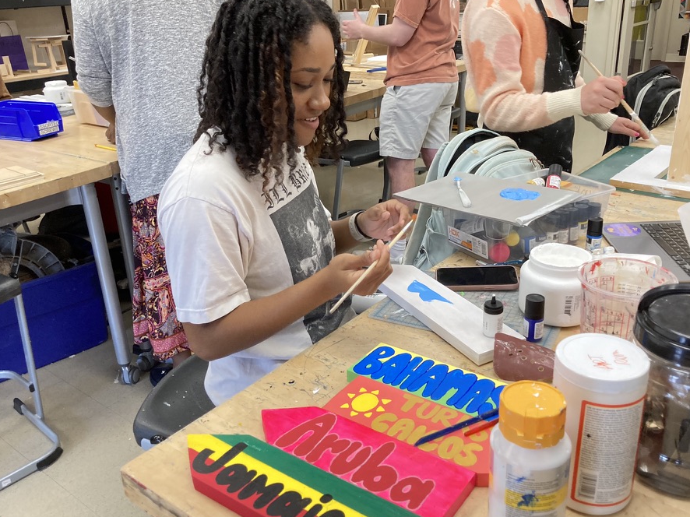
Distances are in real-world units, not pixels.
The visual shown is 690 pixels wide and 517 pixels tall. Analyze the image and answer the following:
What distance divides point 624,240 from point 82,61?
1.58 meters

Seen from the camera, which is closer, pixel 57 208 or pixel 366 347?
pixel 366 347

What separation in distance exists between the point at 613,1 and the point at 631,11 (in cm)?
41

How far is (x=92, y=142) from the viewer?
7.25ft

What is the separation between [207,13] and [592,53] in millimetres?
3056

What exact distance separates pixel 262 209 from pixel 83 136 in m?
1.56

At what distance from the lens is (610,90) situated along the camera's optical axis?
143 cm

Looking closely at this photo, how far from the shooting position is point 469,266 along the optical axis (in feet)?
3.83

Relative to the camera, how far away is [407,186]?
312cm

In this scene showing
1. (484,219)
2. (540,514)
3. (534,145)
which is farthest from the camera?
(534,145)

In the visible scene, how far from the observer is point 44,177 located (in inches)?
71.7

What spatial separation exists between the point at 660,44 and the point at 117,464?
6.49 metres

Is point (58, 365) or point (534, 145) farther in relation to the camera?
point (58, 365)

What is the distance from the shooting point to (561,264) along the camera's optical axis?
3.08 ft

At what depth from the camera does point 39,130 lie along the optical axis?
2264mm

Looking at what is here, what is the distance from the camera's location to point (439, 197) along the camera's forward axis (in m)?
1.22

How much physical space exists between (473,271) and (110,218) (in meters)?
2.16

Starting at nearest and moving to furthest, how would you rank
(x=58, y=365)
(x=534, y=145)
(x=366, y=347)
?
(x=366, y=347)
(x=534, y=145)
(x=58, y=365)

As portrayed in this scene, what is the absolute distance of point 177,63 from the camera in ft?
5.93

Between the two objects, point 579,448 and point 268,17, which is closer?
point 579,448

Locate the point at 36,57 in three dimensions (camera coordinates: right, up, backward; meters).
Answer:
(-2.12, 1.38, -4.25)

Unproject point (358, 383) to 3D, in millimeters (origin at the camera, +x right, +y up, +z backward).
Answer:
(18, -165, -813)

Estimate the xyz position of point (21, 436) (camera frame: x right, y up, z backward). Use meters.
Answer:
(-0.99, -0.55, -1.91)
